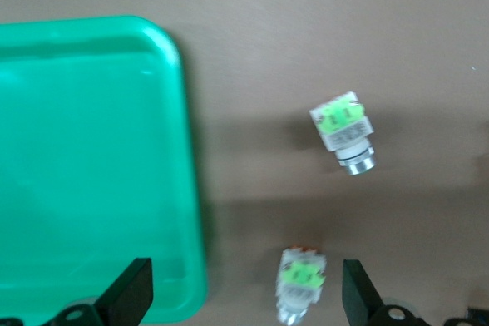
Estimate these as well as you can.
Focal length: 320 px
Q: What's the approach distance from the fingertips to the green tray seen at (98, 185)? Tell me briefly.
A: 14.3 cm along the approach axis.
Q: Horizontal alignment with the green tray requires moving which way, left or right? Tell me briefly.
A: Left, judging by the image.
